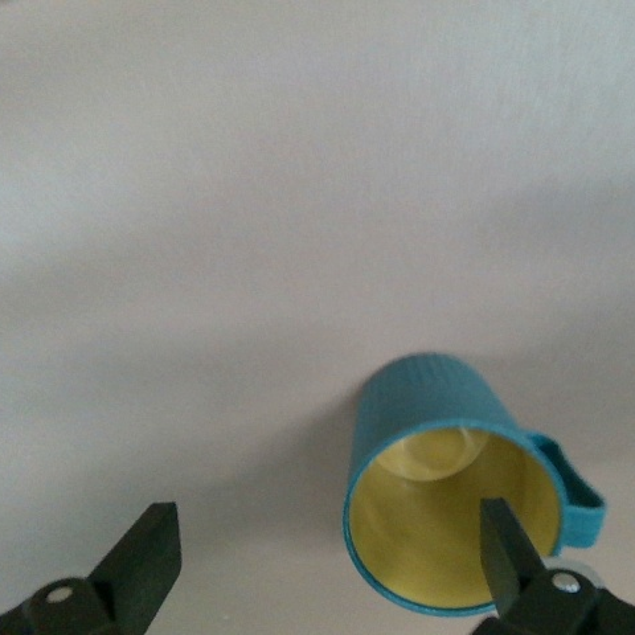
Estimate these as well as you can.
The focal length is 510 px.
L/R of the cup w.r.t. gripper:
right
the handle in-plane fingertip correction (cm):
10 right, 2 down
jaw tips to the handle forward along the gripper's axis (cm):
3
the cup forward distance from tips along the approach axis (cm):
11
